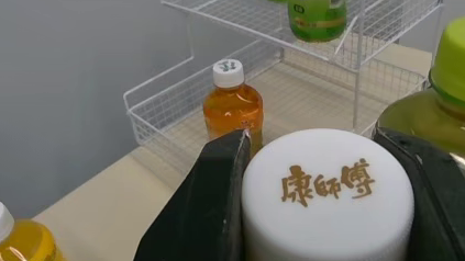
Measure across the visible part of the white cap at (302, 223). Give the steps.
Physical size ≈ 2.8 cm
Endpoints: (243, 223), (411, 223)
Size in pixels = 411 − 243 = 168 px
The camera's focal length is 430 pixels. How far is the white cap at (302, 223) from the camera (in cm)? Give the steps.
Distance from the camera = focal length × physical size / size in pixels = 430 × 2.8 / 168 = 7.2 cm
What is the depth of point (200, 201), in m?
0.069
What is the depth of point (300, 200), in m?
0.074
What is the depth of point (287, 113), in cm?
60.2
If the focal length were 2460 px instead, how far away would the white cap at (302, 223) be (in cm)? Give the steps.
Distance from the camera = focal length × physical size / size in pixels = 2460 × 2.8 / 168 = 41.0 cm
